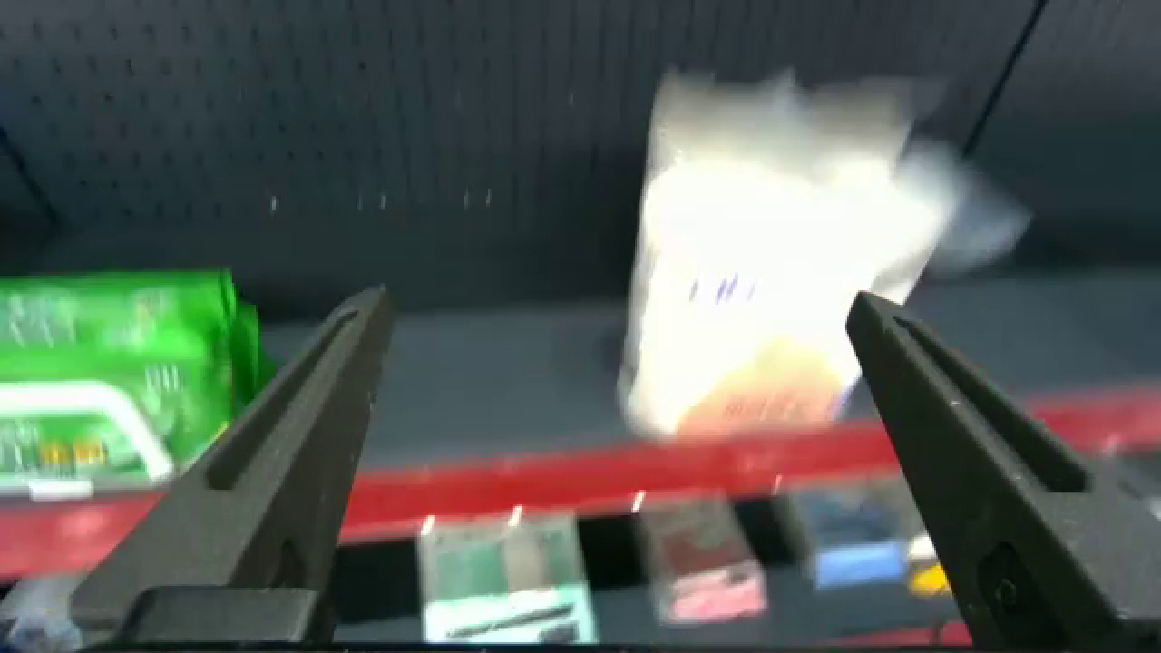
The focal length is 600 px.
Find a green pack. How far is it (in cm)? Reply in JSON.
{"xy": [135, 365], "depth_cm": 27.5}
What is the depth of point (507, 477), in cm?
35.9
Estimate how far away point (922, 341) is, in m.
0.11
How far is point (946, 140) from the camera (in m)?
0.62
